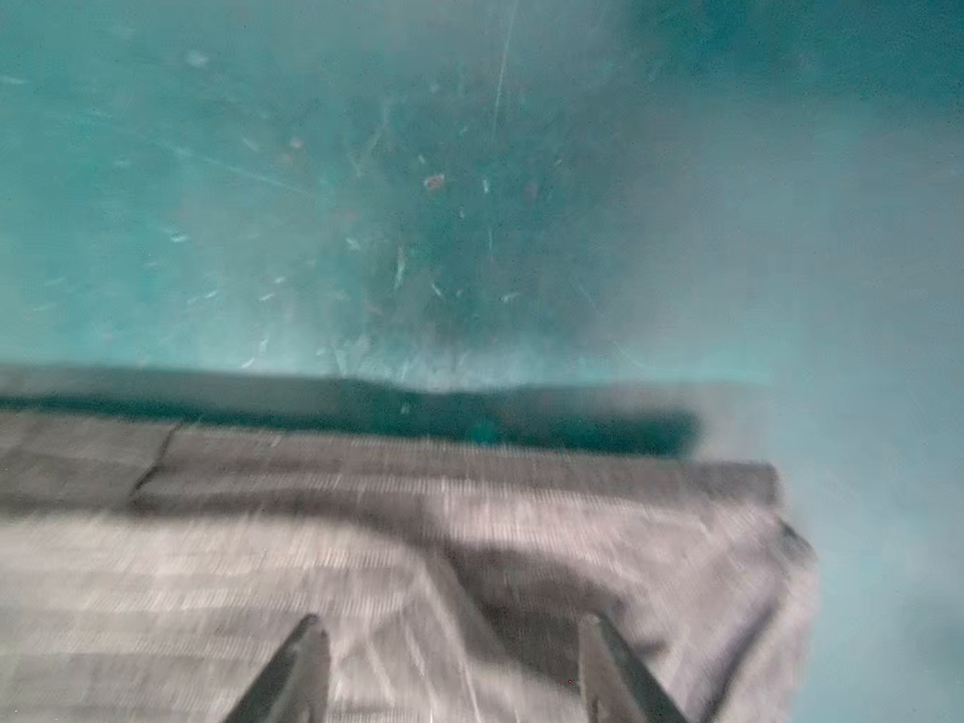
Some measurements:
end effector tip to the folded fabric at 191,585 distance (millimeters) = 75
